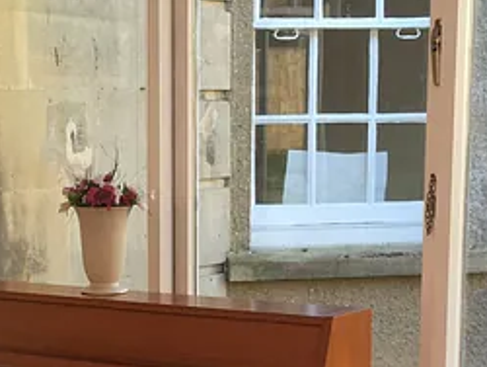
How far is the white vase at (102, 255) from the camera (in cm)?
319.3
